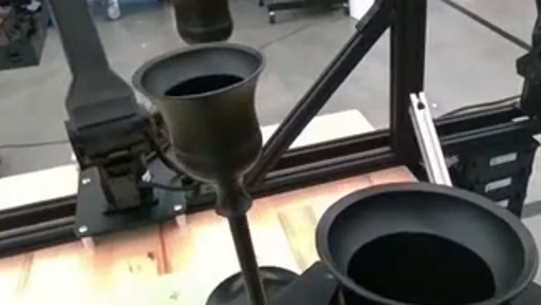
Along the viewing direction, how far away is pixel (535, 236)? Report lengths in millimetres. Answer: Roughly 1721 mm from the viewpoint.
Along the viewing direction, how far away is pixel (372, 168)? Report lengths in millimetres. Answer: Roughly 723 mm from the viewpoint.
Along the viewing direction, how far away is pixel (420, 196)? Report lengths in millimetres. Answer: Roughly 98 mm from the viewpoint.
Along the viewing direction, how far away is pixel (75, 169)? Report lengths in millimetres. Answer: Roughly 803 mm from the viewpoint.
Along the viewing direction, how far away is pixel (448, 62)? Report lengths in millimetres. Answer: Roughly 3027 mm from the viewpoint.
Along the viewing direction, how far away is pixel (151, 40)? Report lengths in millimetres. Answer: Roughly 3692 mm from the viewpoint.
